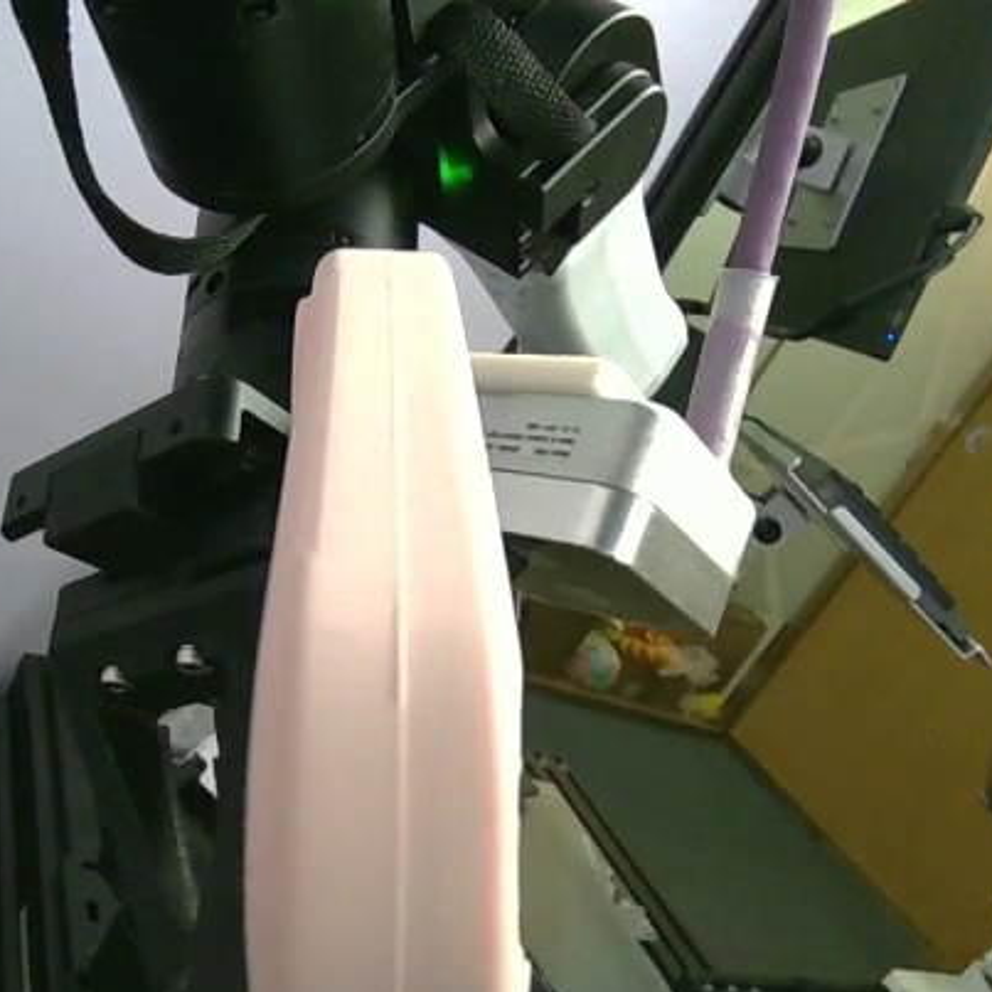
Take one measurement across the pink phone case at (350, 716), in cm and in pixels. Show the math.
Real size ≈ 1.7 cm
Edge pixels: (254, 716), (520, 716)
Apparent size = 520 − 254 = 266 px
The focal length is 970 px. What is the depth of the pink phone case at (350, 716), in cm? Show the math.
Distance from the camera = focal length × real size ÷ apparent size = 970 × 1.7 ÷ 266 = 6.2 cm
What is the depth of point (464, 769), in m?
0.060
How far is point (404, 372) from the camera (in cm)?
8.0
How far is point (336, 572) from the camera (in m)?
0.066
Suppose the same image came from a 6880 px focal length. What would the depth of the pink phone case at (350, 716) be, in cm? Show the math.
Distance from the camera = focal length × real size ÷ apparent size = 6880 × 1.7 ÷ 266 = 44.0 cm
